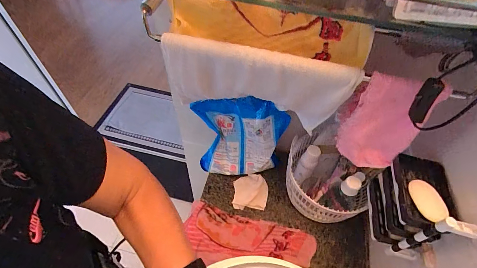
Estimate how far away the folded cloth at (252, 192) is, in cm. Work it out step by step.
Endpoints: (234, 192), (268, 192)
Actual span ≈ 9.3 cm
Span in pixels = 268 - 234 = 34 px
Focal length ≈ 260 px
Depth = focal length * actual span / span in pixels = 260 * 9.3 / 34 = 71.1 cm
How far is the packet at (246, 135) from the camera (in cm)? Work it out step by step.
Endpoints: (196, 115), (289, 115)
Actual span ≈ 24.0 cm
Span in pixels = 289 - 196 = 93 px
Depth = focal length * actual span / span in pixels = 260 * 24.0 / 93 = 67.1 cm
